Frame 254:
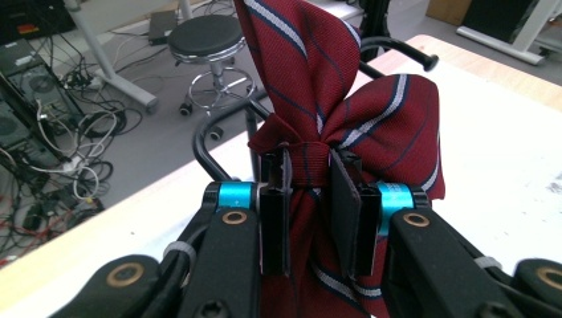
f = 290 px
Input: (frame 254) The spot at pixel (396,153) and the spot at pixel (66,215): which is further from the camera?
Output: spot at pixel (66,215)
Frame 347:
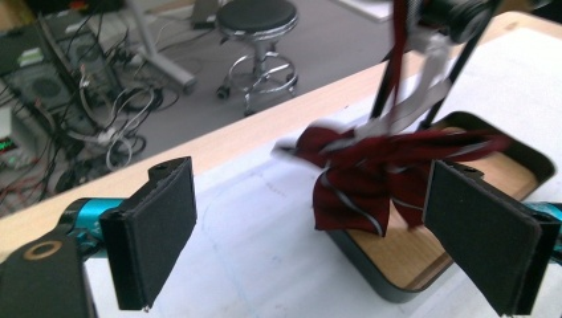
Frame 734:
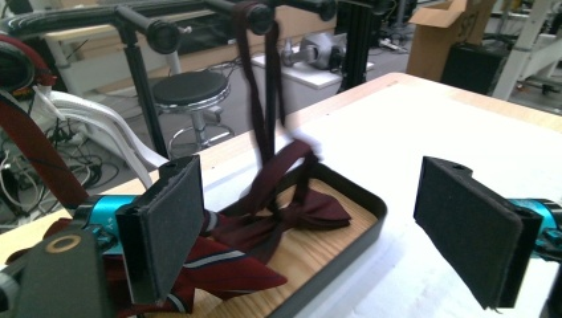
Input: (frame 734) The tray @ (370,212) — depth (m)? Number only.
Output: 0.27
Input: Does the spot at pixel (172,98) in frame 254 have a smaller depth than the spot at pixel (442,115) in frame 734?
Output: no
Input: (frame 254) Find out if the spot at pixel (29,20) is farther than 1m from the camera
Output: yes
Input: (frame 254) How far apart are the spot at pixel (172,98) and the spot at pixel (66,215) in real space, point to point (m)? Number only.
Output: 0.75
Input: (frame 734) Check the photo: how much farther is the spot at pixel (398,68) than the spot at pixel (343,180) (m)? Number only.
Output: 2.32
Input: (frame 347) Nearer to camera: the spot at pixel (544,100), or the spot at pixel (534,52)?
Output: spot at pixel (544,100)
